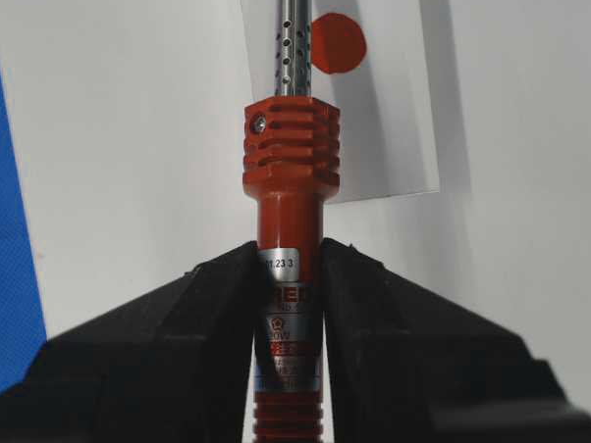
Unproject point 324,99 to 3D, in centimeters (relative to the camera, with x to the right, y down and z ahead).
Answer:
(0.9, -3.8, 19.7)

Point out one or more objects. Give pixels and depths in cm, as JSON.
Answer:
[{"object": "soldering iron", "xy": [289, 166], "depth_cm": 15.1}]

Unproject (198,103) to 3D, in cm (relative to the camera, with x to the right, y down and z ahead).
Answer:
(-3.4, -4.2, 22.6)

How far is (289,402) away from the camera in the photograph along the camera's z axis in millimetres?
142

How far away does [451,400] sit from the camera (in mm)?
72

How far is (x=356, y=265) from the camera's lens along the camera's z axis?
0.416 ft

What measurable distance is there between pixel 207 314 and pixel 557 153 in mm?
165

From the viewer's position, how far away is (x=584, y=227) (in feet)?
0.723

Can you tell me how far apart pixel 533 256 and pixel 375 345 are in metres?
0.157

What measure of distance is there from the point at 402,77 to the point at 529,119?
0.054 metres

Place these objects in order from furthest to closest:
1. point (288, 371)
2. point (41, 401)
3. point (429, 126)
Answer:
1. point (429, 126)
2. point (288, 371)
3. point (41, 401)

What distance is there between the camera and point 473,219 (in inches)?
8.73

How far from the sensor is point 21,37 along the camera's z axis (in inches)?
9.00

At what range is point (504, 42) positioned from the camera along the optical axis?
22.0 centimetres

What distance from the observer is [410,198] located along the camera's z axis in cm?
22.2

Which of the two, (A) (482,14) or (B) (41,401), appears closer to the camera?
(B) (41,401)

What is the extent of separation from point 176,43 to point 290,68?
8.3 cm

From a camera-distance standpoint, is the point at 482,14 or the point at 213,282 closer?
the point at 213,282
